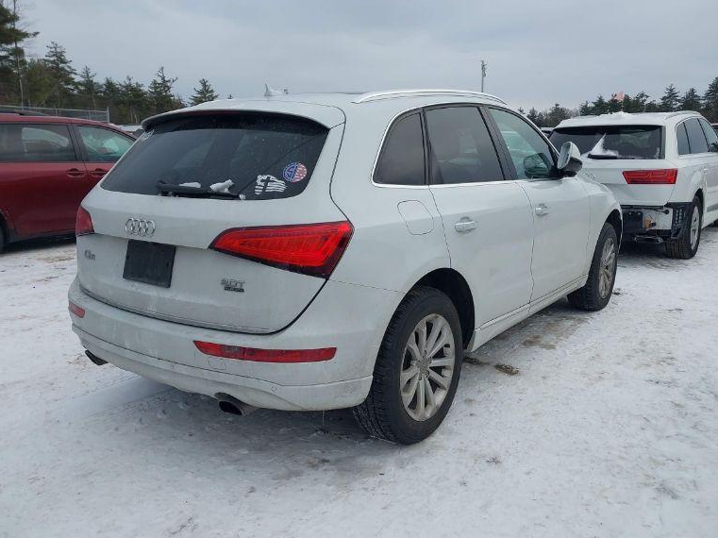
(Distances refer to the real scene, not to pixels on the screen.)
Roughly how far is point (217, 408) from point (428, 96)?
7.15 feet

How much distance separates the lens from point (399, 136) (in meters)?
3.02

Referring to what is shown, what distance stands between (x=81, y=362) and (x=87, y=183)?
15.1 ft

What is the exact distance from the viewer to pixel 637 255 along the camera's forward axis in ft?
25.4

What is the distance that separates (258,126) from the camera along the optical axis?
9.19 feet

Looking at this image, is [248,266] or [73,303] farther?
[73,303]

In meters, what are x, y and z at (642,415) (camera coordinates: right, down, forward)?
(1.58, 0.81, 3.29)

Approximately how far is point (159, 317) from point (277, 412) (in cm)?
106

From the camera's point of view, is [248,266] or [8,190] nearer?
[248,266]

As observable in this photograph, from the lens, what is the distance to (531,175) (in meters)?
4.09

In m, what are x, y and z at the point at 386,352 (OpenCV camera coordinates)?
(0.12, 0.38, 2.72)

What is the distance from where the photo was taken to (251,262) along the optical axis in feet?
7.99

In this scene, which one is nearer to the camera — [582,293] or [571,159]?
[571,159]

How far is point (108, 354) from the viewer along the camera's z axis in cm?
293

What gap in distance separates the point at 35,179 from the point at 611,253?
6.79 m

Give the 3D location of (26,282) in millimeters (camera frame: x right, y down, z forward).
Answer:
(-3451, 142, 6243)

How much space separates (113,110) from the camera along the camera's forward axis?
64.8m

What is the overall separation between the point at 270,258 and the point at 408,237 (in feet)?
2.26

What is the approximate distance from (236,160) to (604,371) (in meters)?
2.76

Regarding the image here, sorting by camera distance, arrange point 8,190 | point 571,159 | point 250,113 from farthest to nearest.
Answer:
1. point 8,190
2. point 571,159
3. point 250,113

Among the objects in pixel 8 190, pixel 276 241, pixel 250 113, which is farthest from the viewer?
pixel 8 190

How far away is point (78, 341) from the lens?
4.51 meters

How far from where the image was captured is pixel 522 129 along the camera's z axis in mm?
4343
